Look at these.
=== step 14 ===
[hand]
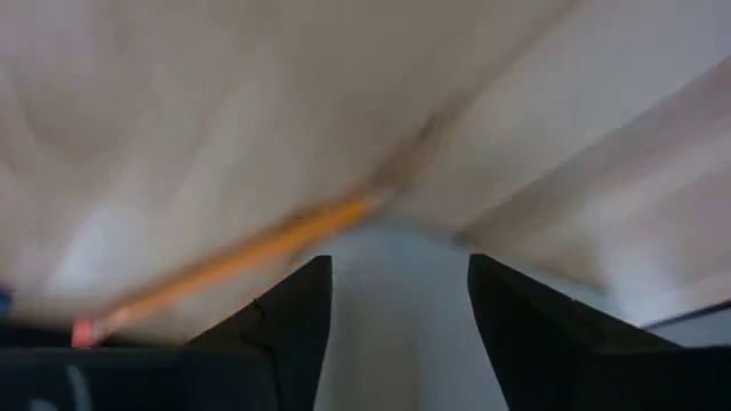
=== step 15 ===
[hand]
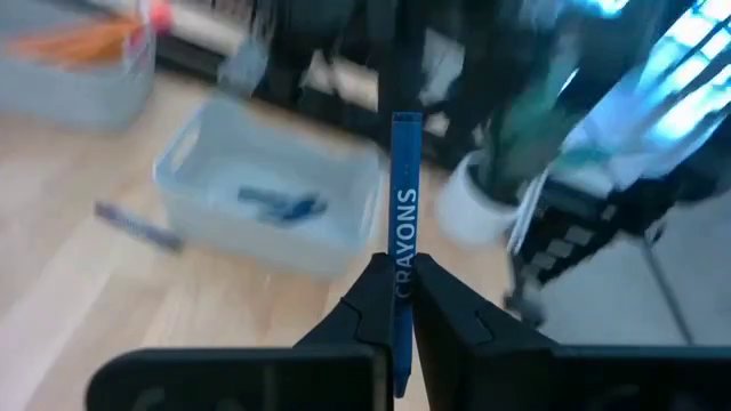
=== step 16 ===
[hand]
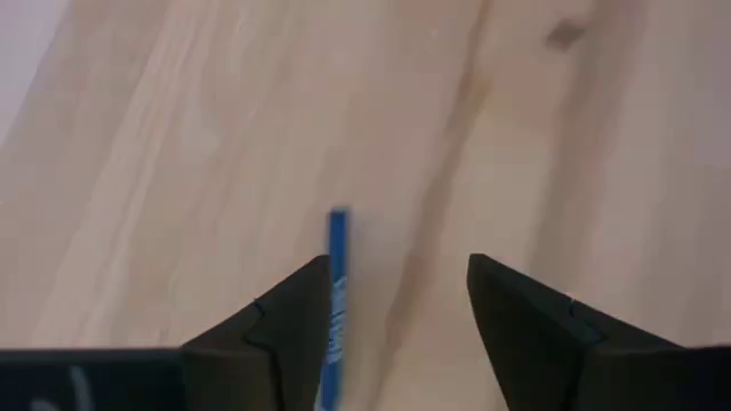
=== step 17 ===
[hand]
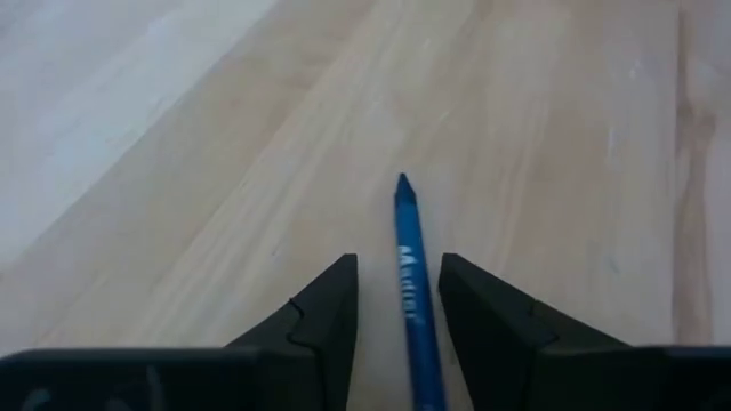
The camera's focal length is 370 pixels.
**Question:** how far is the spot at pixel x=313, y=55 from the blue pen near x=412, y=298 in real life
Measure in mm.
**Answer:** 96 mm

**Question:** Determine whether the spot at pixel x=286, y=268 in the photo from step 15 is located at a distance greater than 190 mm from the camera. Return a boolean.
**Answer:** True

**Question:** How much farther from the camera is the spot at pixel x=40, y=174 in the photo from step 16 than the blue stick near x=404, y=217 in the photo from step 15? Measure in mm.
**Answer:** 65 mm

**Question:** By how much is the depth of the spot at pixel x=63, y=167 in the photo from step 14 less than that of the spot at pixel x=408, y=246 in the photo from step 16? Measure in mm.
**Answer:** 51 mm

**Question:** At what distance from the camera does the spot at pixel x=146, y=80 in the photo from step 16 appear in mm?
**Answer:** 168 mm

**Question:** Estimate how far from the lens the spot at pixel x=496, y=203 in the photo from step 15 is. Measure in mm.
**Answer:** 445 mm

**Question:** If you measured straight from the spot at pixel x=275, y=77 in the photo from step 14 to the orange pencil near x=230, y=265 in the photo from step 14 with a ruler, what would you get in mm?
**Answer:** 90 mm

